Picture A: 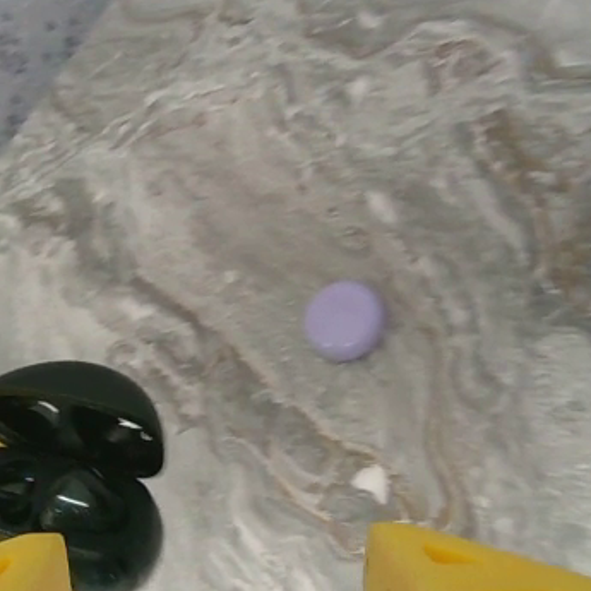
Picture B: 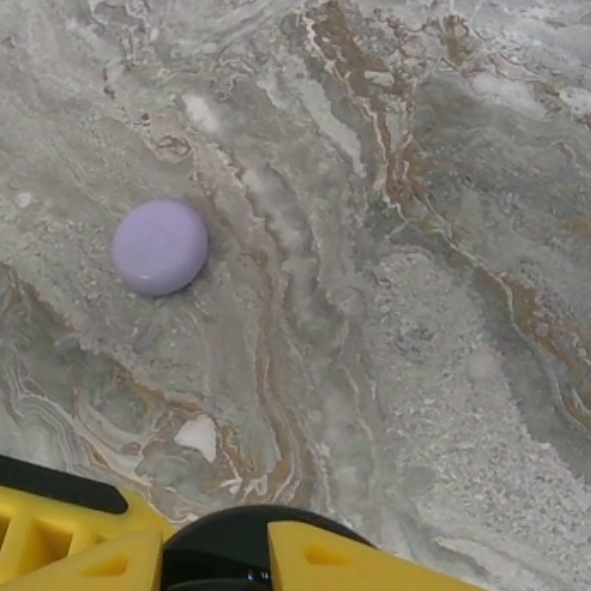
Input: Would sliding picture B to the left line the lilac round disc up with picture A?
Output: no
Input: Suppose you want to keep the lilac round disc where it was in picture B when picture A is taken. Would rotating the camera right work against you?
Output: no
